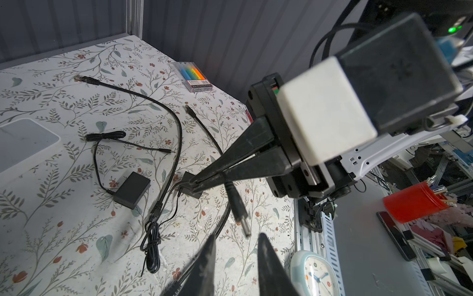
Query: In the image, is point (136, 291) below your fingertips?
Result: yes
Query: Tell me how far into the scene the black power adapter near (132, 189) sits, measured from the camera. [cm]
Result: 28.3 cm
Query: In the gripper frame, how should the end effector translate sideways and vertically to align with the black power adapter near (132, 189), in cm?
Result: left 17.6 cm; down 9.9 cm
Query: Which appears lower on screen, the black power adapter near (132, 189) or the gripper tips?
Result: the gripper tips
